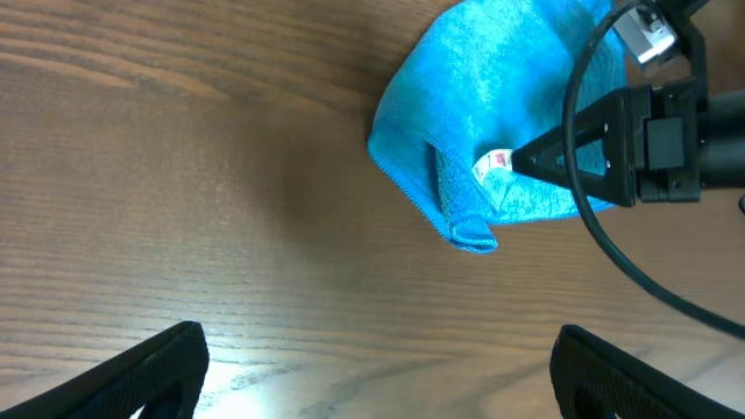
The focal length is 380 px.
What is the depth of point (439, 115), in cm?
26.7
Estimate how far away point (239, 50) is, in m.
0.268
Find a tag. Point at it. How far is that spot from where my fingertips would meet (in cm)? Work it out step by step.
Where the fingertips would meet: pixel (372, 343), depth ≈ 9.5 cm
Tag: pixel (497, 158), depth ≈ 26.9 cm
Ahead = object depth - fingertip depth = 26.9 - 9.5 = 17.4 cm
Right of the fingertips ≈ 8.7 cm
Down from the fingertips ≈ -7.0 cm
Total distance = √(ahead² + right² + down²) = √(17.4² + 8.7² + (-7.0)²) = 20.7 cm
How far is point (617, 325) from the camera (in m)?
0.328
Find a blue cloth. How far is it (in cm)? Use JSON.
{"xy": [472, 99], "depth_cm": 28.2}
